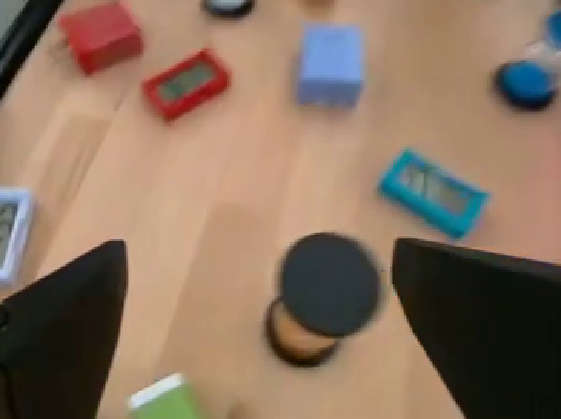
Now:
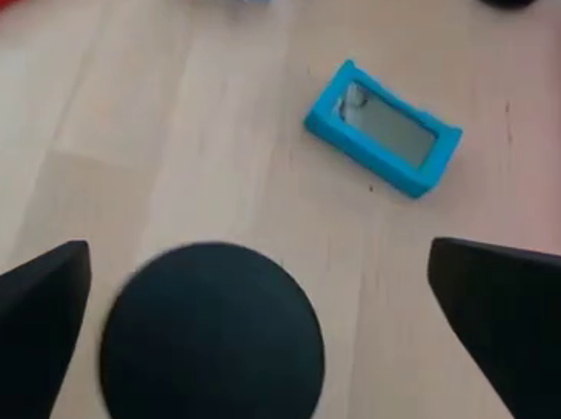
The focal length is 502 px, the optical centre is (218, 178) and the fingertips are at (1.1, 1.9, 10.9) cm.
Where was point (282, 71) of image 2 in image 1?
[362, 152]
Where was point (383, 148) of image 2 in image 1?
[433, 205]
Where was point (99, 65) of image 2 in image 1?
[242, 148]
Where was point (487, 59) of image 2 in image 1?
[512, 145]
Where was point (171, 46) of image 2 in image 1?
[288, 136]
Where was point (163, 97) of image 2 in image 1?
[284, 169]
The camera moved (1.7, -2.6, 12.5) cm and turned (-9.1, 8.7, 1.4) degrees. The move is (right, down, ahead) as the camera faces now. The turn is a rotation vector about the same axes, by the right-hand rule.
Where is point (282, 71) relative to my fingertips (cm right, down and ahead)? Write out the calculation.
Same point in image 1: (362, 152)
Lens distortion: small
Without the rotation = (362, 152) rotated by (9.1, -8.7, -1.4) degrees = (283, 70)
Parallax in x = 283 - 282 = 1 px, too small to triangulate
Estimated depth ≈ 24.2 cm
Right of the camera = (x - centre x) × depth / focal length = (282 - 218) × 24.2 / 502 = 3.1 cm
Down from the camera = (y - centre y) × depth / focal length = (71 - 178) × 24.2 / 502 = -5.2 cm
From the fingertips = (right, down, depth) - fingertips = (3.1, -5.2, 24.2) - (1.1, 1.9, 10.9) = (2.0, -7.1, 13.3) cm
If I closed now, would that point be between the fingertips? no
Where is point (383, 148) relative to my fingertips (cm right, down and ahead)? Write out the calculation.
Same point in image 1: (433, 205)
Lens distortion: small
Without the rotation = (433, 205) rotated by (9.1, -8.7, -1.4) degrees = (348, 121)
Parallax in x = 348 - 383 = -35 px
Pixels from centre = 348 - 218 = 130 px
Depth = (focal length × move right - pixels from centre × move ahead) / parallax = (502 × 1.7 - 130 × 12.5) / (-35) = (853.4 - 1625) / (-35) = -771.6 / (-35) = 22.0 cm
Right of the camera = (x - centre x) × depth / focal length = (383 - 218) × 22.0 / 502 = 7.2 cm
Down from the camera = (y - centre y) × depth / focal length = (148 - 178) × 22.0 / 502 = -1.3 cm
From the fingertips = (right, down, depth) - fingertips = (7.2, -1.3, 22.0) - (1.1, 1.9, 10.9) = (6.1, -3.2, 11.1) cm
If I closed now, would that point be between the fingertips? no
